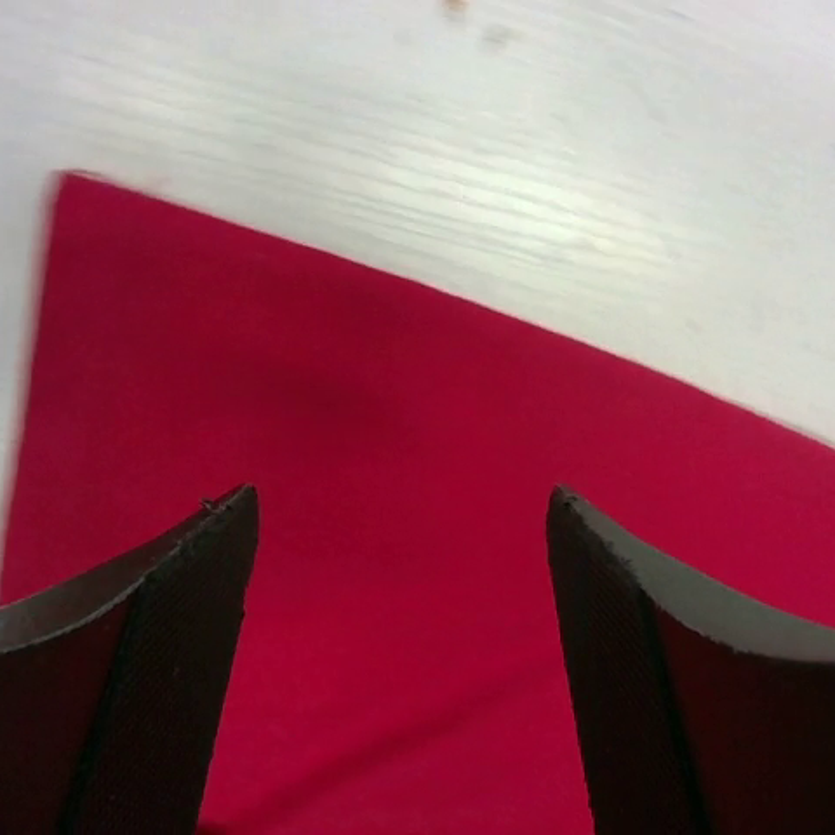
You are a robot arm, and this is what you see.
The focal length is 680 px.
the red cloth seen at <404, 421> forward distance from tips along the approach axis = 63 mm
